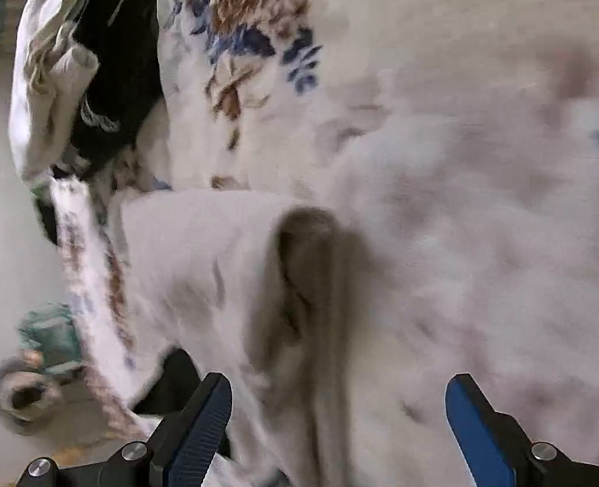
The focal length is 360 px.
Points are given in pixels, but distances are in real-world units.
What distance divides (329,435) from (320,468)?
35mm

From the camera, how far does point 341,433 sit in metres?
0.20

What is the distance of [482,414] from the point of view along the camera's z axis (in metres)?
0.07

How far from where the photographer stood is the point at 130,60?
32.2 cm

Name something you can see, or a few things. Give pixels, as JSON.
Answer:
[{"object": "floral bed cover", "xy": [457, 64]}]

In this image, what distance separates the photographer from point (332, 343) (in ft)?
0.64

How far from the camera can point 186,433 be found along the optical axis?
74 millimetres

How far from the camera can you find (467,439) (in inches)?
3.06

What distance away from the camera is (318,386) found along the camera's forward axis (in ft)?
0.66

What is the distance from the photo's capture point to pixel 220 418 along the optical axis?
98 millimetres

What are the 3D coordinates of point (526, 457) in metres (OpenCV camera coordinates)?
(0.049, 0.045, 0.056)

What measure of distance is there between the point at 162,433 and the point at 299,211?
0.396 ft

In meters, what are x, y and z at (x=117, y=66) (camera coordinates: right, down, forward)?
(-0.204, -0.202, 0.326)
